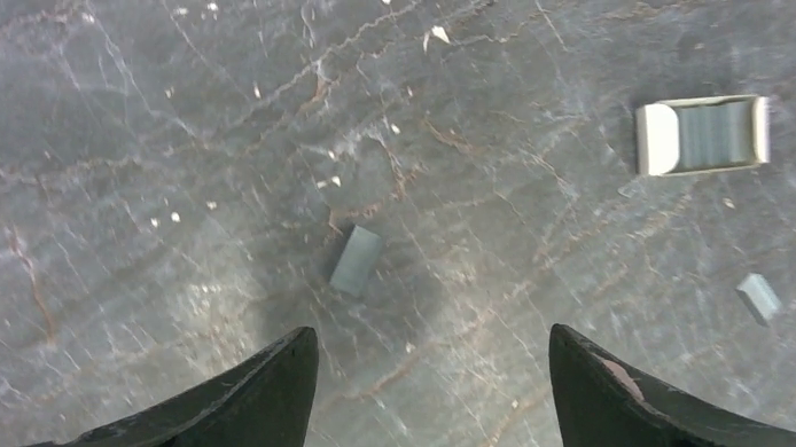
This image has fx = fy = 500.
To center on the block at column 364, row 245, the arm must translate left.
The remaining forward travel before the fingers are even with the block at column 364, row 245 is 5.7 centimeters.
